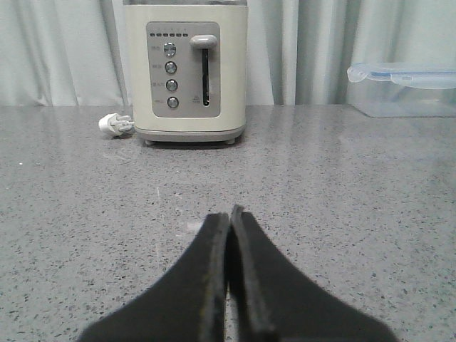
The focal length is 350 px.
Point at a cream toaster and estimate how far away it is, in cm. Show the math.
Position in the image: (187, 68)
Endpoints: (130, 71), (245, 71)
Apparent span = 245 - 130 = 115 px
Real span ~ 14.0 cm
Distance from the camera = focal length * real span / apparent span = 350 * 14.0 / 115 = 42.6 cm
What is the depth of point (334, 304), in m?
0.066
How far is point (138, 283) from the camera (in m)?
0.225
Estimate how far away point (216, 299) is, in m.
0.071
